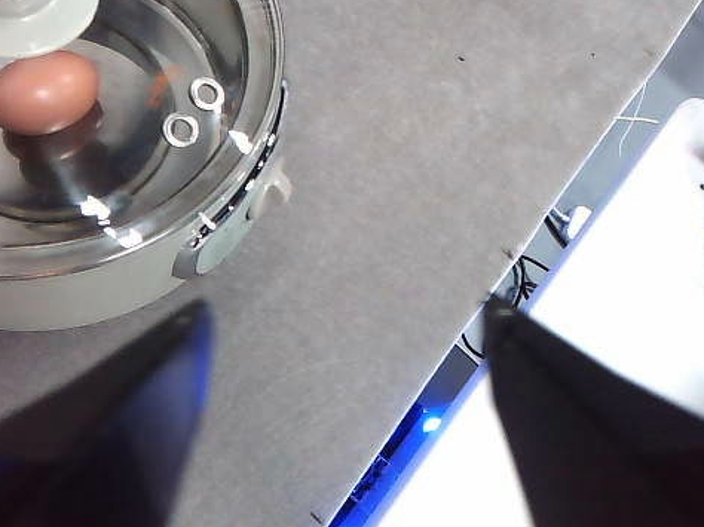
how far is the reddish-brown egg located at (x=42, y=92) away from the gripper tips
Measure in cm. About 27.8 centimetres.
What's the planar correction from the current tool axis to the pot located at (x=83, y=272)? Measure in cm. Left 11.1 centimetres, then down 6.5 centimetres.
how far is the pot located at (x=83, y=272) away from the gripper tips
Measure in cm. About 19.1 centimetres.
